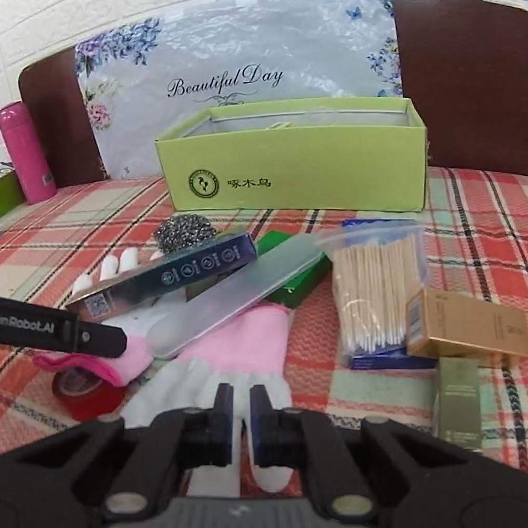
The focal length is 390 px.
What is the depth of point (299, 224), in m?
0.368
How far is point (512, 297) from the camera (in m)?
0.240
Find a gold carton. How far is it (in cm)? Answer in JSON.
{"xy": [470, 327], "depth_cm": 18.1}
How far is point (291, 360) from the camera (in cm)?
23.5
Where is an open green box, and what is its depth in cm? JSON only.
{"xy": [289, 171], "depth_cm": 36.8}
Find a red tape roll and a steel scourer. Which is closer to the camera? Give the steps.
Red tape roll: pixel (88, 394), depth ≈ 21.4 cm
Steel scourer: pixel (186, 234), depth ≈ 31.4 cm
Comparison: 21.4 < 31.4
Closer to the camera: red tape roll
